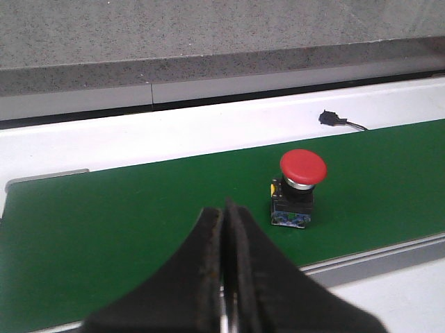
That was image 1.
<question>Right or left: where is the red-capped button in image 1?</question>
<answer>right</answer>
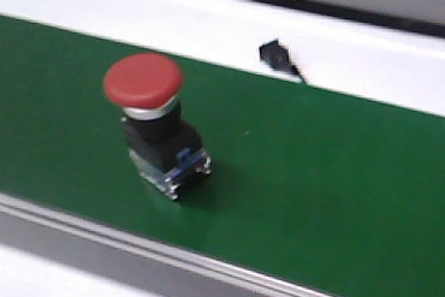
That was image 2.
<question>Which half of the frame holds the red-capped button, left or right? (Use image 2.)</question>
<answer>left</answer>
